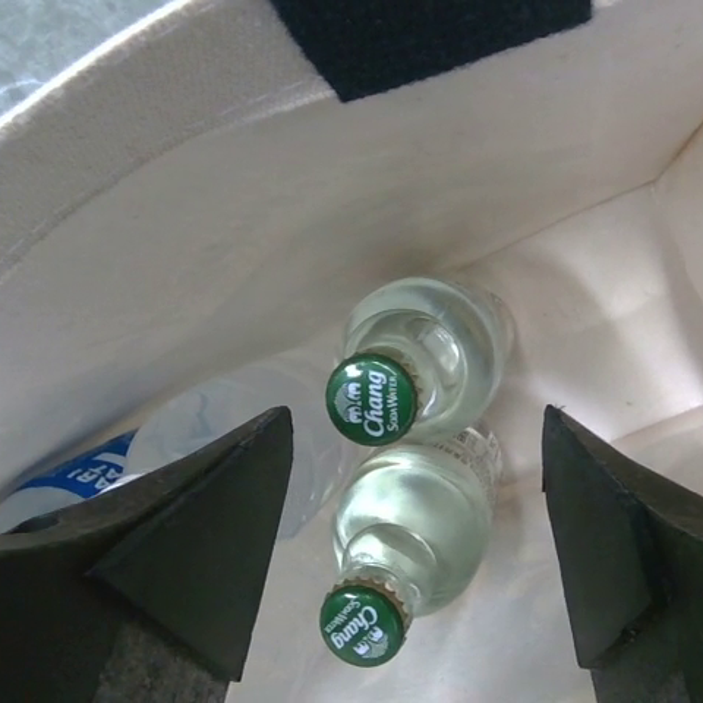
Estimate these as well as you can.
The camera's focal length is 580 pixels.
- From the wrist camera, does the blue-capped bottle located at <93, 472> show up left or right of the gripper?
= left
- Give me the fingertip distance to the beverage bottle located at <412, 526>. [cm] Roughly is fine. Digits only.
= 8
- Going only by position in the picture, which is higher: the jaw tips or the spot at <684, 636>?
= the jaw tips
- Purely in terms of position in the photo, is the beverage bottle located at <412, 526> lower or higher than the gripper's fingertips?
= lower
